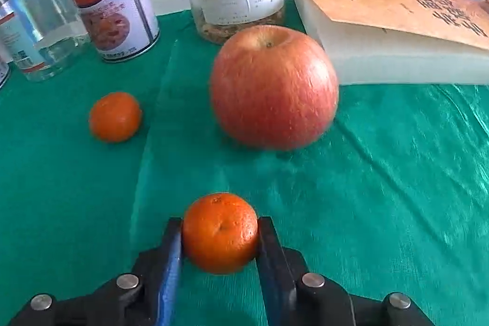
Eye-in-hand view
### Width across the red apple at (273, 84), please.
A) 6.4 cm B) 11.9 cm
A

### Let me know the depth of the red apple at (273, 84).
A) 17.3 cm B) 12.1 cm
B

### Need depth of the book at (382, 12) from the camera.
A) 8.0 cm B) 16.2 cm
B

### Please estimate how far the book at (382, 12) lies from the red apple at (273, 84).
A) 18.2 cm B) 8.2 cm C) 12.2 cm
C

